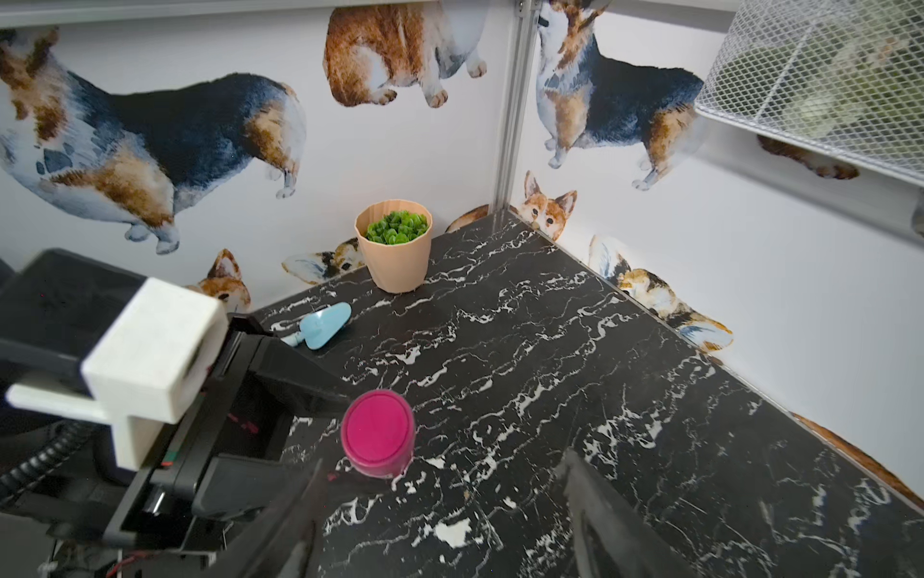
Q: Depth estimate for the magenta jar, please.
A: 14.9 centimetres.
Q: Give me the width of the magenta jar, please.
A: 3.4 centimetres.
